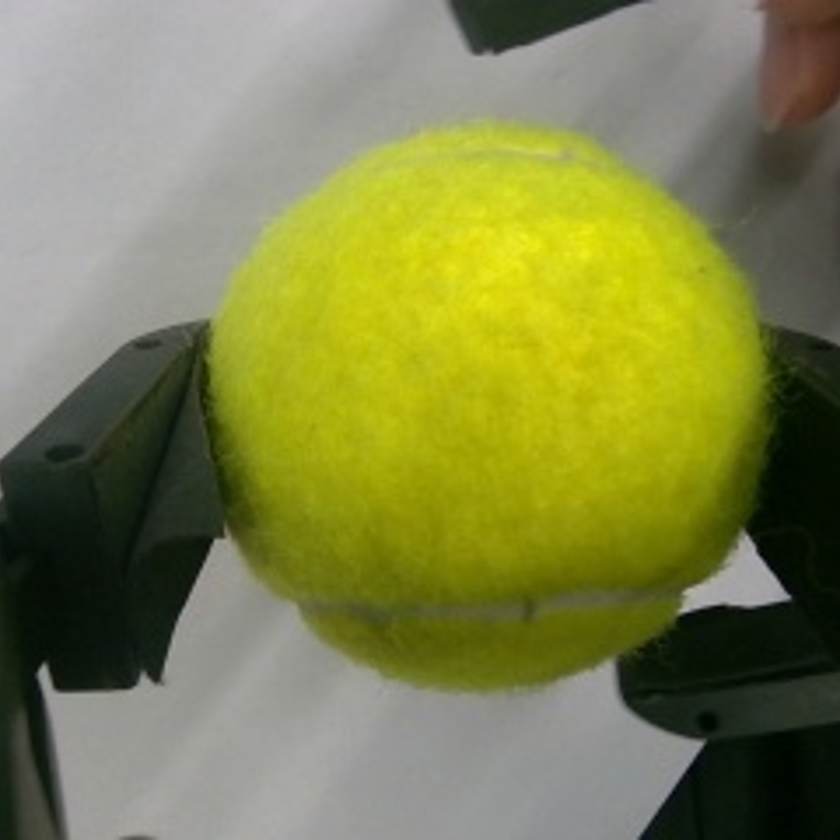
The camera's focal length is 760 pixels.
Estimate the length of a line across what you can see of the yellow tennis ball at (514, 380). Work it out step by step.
Physical size: about 6.5 cm
Edges: (291, 604), (684, 211)
Size in pixels = sqrt((684 - 291)^2 + (604 - 211)^2) = 556 px
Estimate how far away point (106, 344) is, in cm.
15.7
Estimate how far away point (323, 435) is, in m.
0.079
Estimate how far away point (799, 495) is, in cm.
9.2
